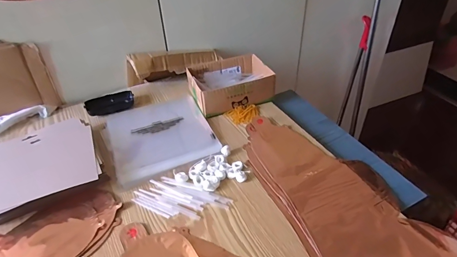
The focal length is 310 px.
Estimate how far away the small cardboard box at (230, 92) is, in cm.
75.3
